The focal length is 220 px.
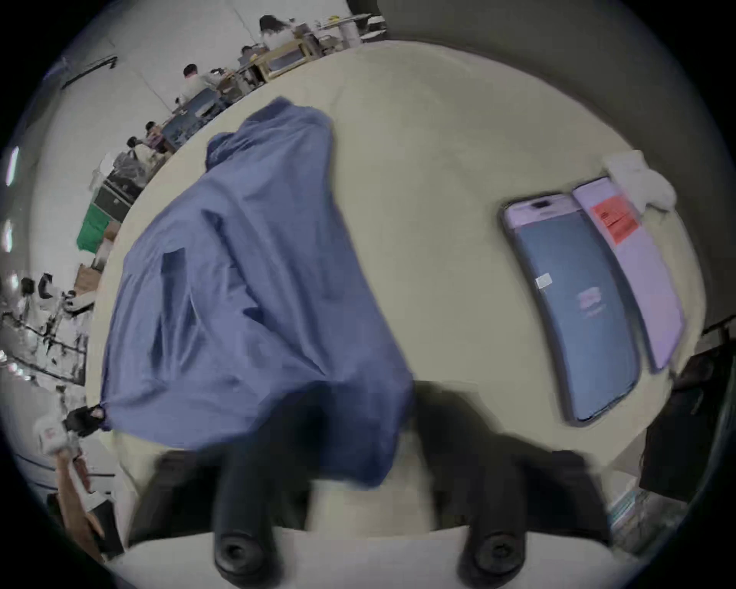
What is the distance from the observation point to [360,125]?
20.1 cm

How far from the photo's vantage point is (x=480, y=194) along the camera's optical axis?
139mm

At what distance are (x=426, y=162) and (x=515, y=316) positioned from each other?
5.55 inches

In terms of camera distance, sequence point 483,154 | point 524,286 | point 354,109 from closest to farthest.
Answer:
point 524,286 → point 483,154 → point 354,109

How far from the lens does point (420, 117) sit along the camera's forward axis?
18.4cm

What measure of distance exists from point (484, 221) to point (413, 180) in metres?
0.07

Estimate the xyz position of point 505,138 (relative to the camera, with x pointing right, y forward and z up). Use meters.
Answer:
(0.137, 0.151, 0.156)

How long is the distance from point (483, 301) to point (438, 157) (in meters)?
0.13

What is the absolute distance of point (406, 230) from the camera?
150mm

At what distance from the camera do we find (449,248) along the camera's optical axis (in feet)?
0.45

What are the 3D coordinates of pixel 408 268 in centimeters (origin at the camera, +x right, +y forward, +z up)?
(2.8, 14.6, 1.8)

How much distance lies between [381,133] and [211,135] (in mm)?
621

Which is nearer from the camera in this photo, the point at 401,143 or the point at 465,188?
the point at 465,188

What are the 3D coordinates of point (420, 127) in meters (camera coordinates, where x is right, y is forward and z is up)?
(0.054, 0.178, 0.174)

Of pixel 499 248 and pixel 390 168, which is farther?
pixel 390 168

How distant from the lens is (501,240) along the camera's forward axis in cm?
12.9

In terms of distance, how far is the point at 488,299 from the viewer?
0.416ft

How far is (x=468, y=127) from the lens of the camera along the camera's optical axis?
0.539ft

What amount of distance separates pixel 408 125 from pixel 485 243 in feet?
0.52

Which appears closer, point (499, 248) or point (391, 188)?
point (499, 248)

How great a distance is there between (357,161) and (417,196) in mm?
75

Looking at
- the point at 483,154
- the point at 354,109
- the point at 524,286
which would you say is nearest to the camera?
the point at 524,286

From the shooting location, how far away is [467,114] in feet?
0.56
